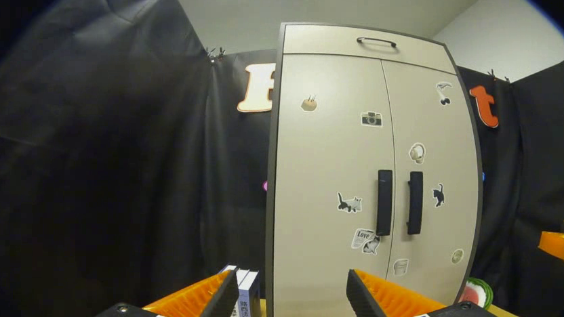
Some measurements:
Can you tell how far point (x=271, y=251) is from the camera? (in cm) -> 39.9
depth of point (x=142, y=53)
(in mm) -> 458
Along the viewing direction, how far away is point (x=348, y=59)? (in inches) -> 18.4
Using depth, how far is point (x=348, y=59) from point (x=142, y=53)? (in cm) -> 56.3
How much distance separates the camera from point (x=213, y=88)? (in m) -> 0.965
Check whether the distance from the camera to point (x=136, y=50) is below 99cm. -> yes
